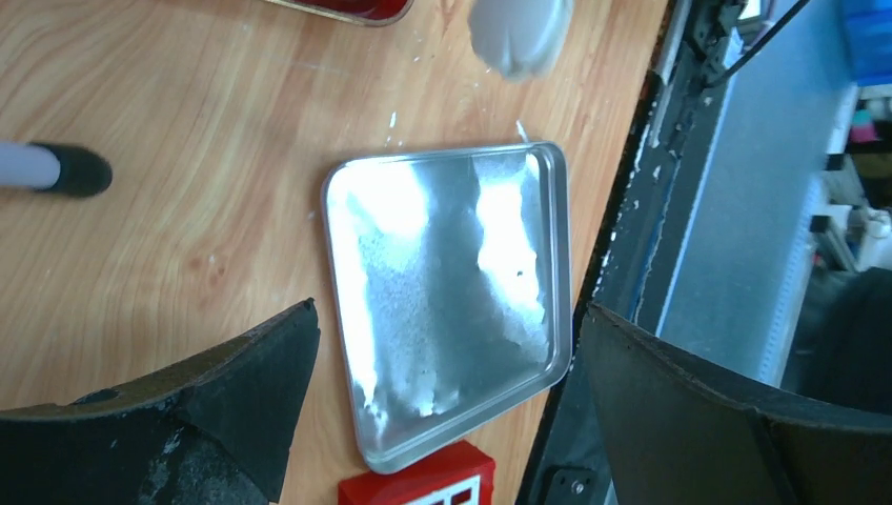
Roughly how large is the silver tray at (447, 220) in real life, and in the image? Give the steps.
Actual size ≈ 18.9 cm
Edge pixels: (440, 152), (477, 425)
Size in pixels = √((477 − 440)² + (425 − 152)²) = 275 px
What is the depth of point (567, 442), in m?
0.400
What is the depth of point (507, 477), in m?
0.357
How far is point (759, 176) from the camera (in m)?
0.581
